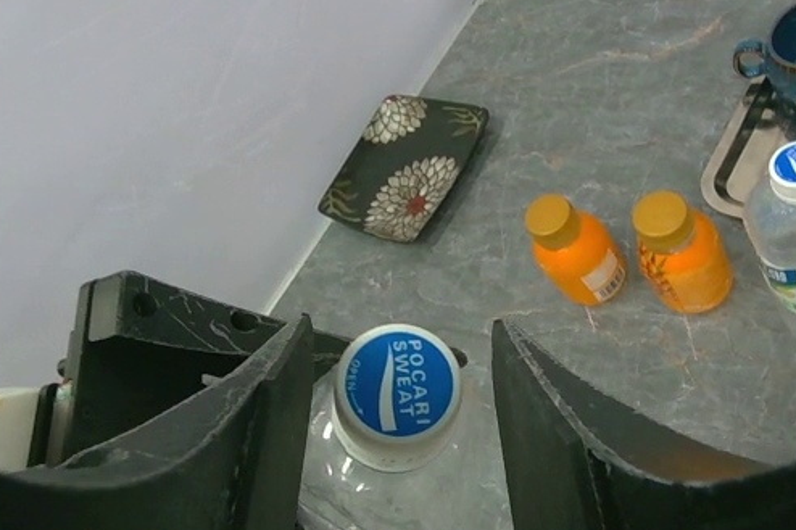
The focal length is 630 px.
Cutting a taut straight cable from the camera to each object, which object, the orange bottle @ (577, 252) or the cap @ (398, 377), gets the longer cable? the orange bottle
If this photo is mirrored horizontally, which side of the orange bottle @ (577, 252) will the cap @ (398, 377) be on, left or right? right
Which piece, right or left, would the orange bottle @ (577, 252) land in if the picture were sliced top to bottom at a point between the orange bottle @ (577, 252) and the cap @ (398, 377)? right
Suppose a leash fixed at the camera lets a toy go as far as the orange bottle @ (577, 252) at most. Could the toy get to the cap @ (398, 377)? yes
